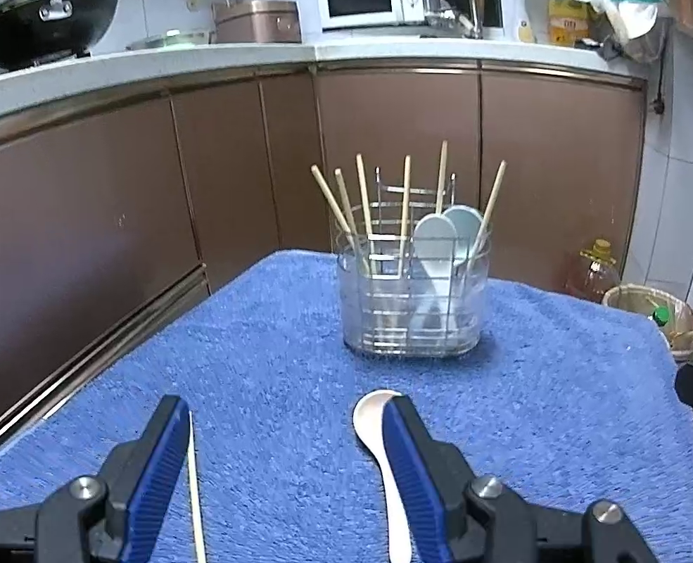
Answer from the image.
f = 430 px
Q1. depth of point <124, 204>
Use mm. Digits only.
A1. 554

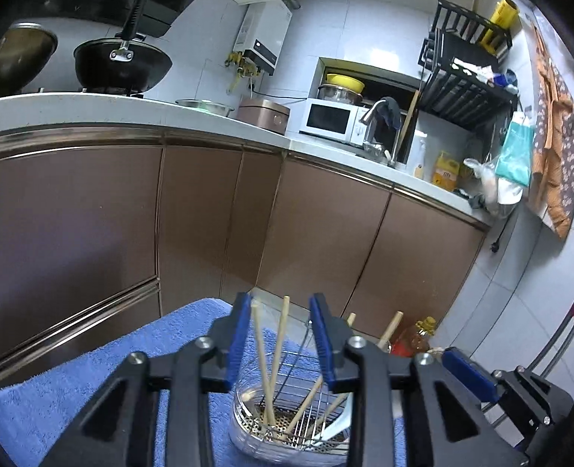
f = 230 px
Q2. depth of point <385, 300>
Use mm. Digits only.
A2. 887

